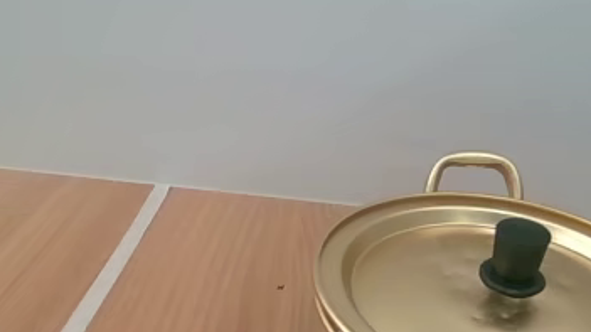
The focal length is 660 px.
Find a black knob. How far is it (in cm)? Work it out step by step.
Pixel: (512, 270)
Endpoints: (510, 295), (519, 218)
Size in pixels = sqrt((519 - 510)**2 + (295 - 218)**2) = 78 px
Real size ~ 3.2 cm
Depth = focal length * real size / size in pixels = 660 * 3.2 / 78 = 27.1 cm
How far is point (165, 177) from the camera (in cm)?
50.4
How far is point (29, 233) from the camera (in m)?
0.430
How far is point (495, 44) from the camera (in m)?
0.429
